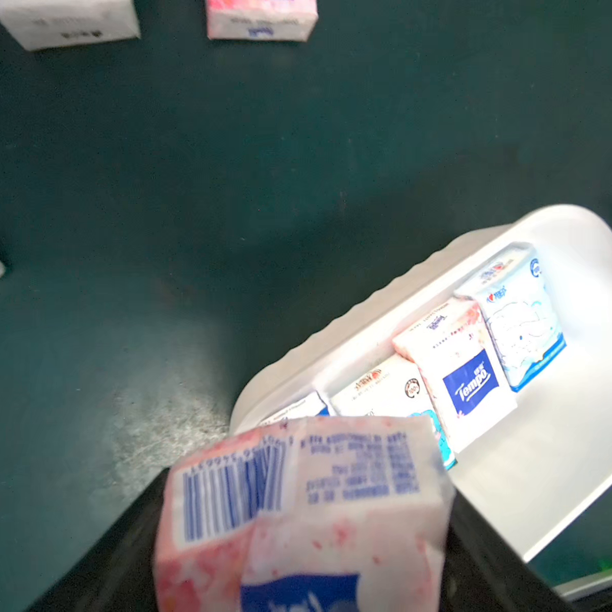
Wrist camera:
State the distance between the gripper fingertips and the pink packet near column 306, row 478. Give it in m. 0.035 m
